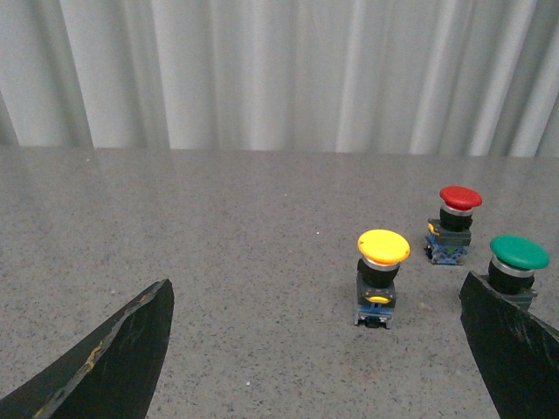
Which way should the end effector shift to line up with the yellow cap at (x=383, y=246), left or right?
right
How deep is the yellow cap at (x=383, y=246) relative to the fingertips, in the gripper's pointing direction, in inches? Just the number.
5.4
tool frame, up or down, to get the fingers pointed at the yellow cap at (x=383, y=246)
down
